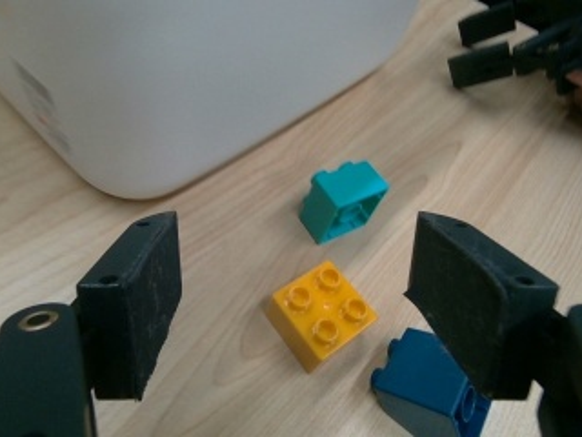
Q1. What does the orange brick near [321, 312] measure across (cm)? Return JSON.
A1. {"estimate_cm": 3.5}

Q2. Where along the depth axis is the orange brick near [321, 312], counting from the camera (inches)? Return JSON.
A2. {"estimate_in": 6.1}

